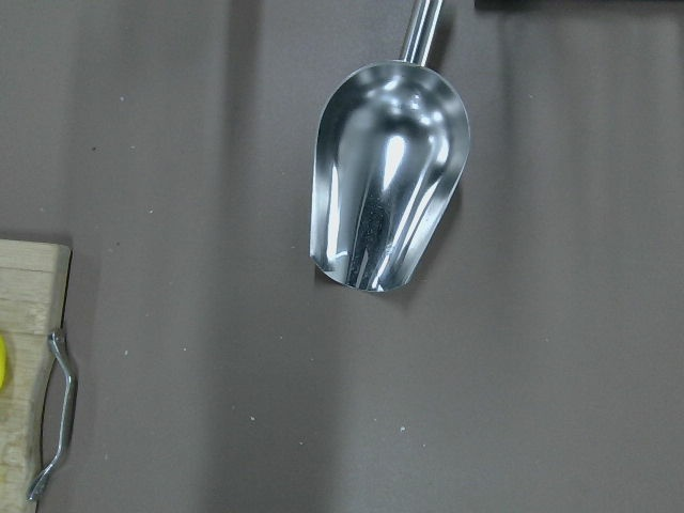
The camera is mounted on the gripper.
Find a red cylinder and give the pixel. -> The camera can't see the red cylinder from here.
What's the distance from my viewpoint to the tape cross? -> I can't answer that: there isn't a tape cross in the photo.
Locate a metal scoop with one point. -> column 387, row 203
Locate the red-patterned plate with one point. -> I can't spot any red-patterned plate.
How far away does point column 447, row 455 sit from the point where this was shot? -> About 32.8 centimeters.
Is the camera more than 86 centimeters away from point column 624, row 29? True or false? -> False.
